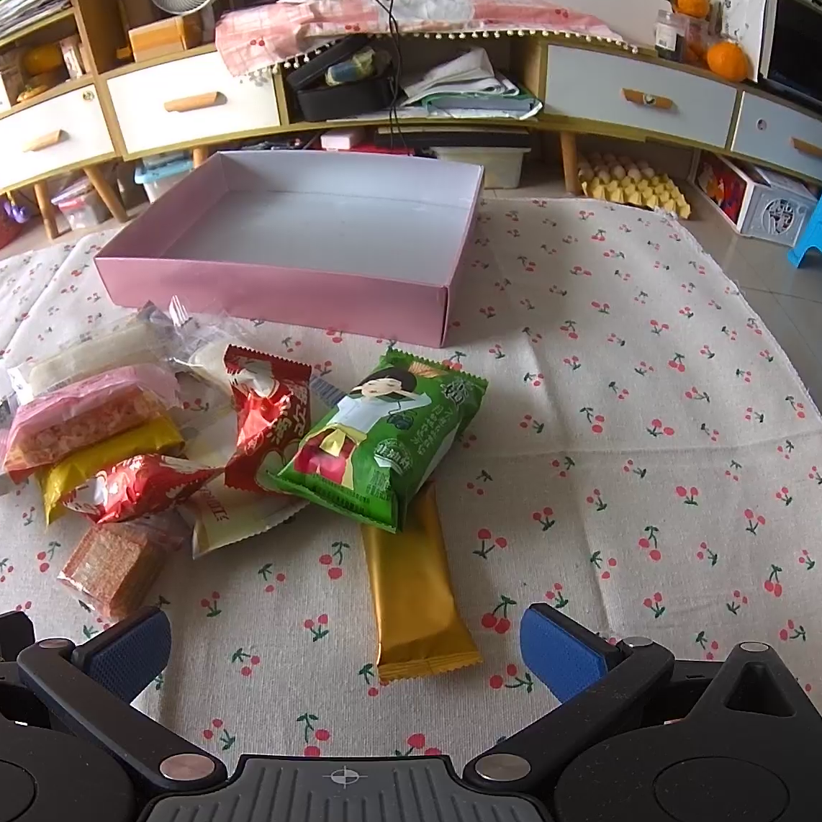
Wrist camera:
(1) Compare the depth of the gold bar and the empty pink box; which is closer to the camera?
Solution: The gold bar
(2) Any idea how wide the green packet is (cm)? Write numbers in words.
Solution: Five centimetres
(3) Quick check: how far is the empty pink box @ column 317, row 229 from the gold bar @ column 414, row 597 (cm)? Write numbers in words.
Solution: Thirty-two centimetres
